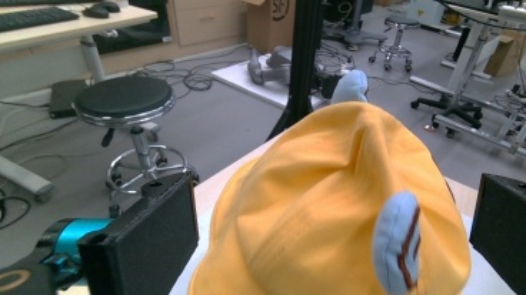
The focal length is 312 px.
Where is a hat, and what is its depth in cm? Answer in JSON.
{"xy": [314, 236], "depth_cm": 16.3}
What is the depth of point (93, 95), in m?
1.052
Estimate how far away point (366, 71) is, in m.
2.867
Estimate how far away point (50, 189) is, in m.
1.288
